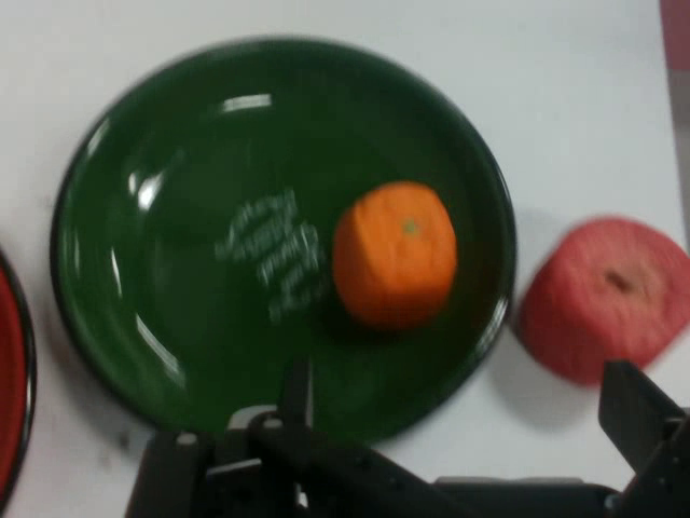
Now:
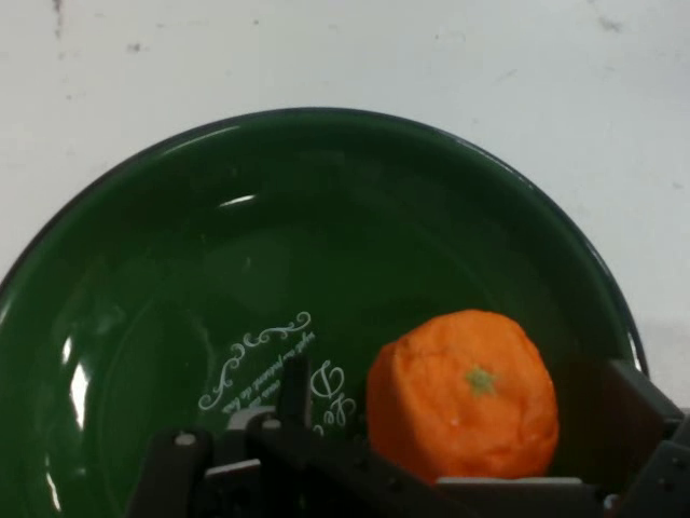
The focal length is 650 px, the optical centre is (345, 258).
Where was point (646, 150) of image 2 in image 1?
[539, 87]
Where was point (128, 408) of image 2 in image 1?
[164, 249]
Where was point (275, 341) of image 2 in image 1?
[268, 206]
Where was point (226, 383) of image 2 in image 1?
[234, 237]
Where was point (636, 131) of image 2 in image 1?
[533, 72]
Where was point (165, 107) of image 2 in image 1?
[176, 33]
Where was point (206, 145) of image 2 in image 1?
[220, 62]
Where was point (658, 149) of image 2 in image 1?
[547, 86]
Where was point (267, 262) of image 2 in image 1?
[261, 154]
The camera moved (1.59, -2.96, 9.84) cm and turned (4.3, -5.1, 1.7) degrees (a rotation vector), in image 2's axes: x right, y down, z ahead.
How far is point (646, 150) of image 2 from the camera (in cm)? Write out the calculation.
In image 1: (539, 87)
Lens distortion: small
With the camera's turn undone = (539, 87) rotated by (-4.3, 5.1, -1.7) degrees = (595, 127)
Disparity in x = 595 - 646 = -51 px
Pixels from centre = 595 - 345 = 250 px
Depth = (focal length * move right - pixels from centre * move ahead) / disparity = (650 * 1.59 - 250 * 9.84) / (-51) = (1033.5 - 2460) / (-51) = -1426.5 / (-51) = 28.0 cm
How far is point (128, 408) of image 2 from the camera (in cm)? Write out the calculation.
In image 1: (164, 249)
Lens distortion: small
With the camera's turn undone = (164, 249) rotated by (-4.3, 5.1, -1.7) degrees = (225, 302)
Disparity in y = 302 - 408 = -106 px
Pixels from centre = 302 - 258 = 44 px
Depth = (focal length * move down - pixels from centre * move ahead) / disparity = (650 * (-2.96) - 44 * 9.84) / (-106) = (-1924 - 432.96) / (-106) = -2356.96 / (-106) = 22.2 cm
